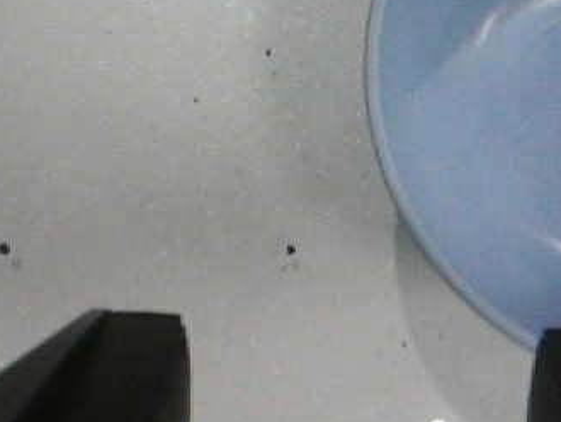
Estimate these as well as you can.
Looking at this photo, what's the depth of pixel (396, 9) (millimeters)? approx. 194 millimeters
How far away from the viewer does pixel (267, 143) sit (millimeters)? approx. 241 millimeters
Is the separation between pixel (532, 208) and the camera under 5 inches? no
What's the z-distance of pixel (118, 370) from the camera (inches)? approx. 4.1 inches
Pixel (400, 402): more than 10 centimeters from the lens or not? yes
